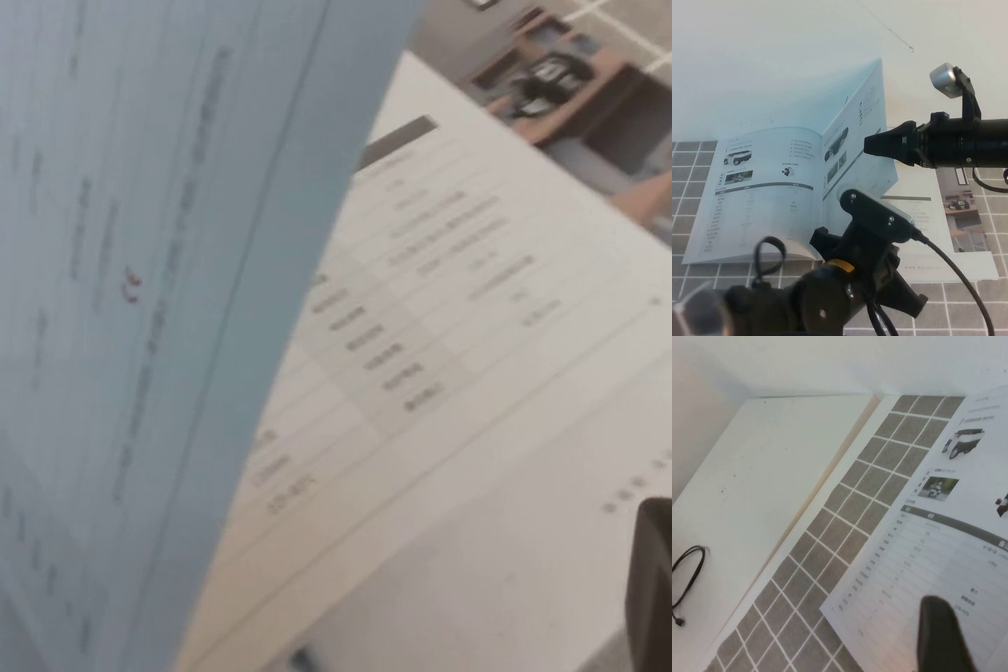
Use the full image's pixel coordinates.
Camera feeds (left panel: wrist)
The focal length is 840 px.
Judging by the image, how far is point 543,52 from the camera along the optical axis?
14.22 inches

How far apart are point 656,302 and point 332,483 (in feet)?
0.401

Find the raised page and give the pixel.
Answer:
(132,281)

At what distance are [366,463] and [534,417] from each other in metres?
0.052

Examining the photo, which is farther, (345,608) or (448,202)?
(448,202)

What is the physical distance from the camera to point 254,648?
21.9 cm

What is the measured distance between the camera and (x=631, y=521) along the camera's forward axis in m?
0.234

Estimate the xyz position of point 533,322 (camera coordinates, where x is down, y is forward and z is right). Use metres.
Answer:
(-0.004, 0.271, 0.064)

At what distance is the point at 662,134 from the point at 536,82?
0.056 meters

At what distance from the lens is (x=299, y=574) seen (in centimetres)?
22.8

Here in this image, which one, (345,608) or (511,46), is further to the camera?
(511,46)

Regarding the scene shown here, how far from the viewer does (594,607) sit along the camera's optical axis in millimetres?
223

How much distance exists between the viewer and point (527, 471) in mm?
242

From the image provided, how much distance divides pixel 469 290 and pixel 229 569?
118 mm

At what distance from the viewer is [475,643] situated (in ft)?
0.718

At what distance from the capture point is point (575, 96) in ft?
1.121

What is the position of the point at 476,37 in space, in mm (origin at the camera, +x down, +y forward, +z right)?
(-130, 368, 61)
